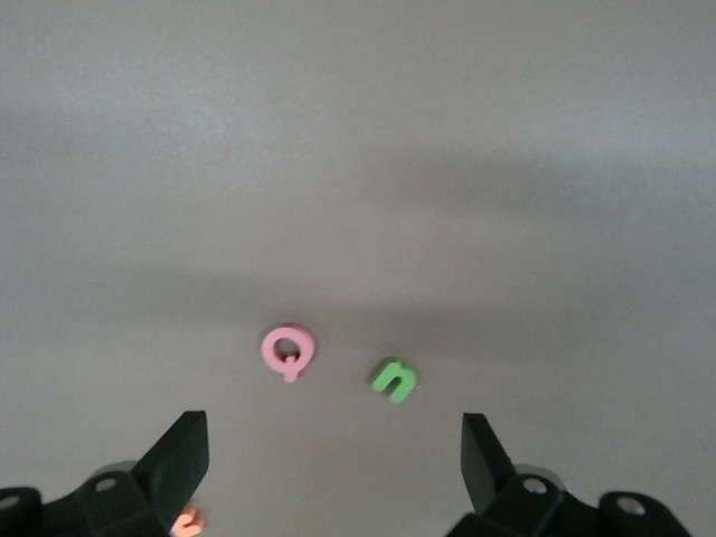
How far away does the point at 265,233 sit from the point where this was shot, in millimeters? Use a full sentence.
In this image, the depth of the point at 265,233 is roughly 268 millimeters.
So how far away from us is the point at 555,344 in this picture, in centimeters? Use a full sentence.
In this image, the depth of the point at 555,344 is roughly 28.3 centimeters.
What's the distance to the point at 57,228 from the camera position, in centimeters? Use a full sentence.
The estimated depth of the point at 57,228 from the camera is 27.1 centimeters.
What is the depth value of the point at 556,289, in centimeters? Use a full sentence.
Relative to the camera, the point at 556,289 sits at a depth of 27.3 centimeters.
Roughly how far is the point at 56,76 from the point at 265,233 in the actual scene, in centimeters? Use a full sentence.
The actual distance between the point at 56,76 and the point at 265,233 is close to 14.7 centimeters.
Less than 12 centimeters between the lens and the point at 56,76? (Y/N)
N
